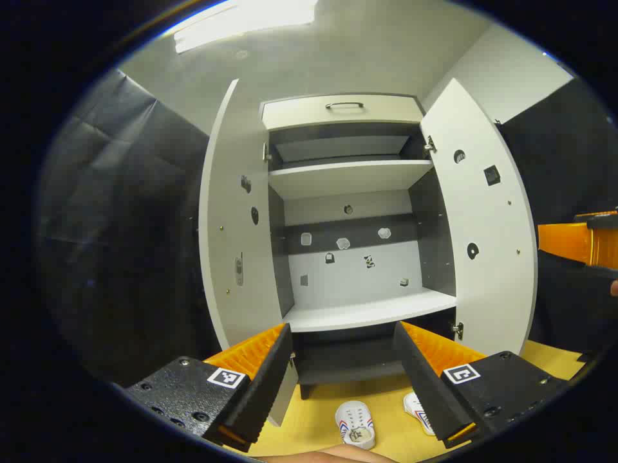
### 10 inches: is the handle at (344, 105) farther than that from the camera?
Yes

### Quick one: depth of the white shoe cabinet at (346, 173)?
It's roughly 20.8 inches from the lens.

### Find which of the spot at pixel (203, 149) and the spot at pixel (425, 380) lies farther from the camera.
The farther one is the spot at pixel (203, 149).

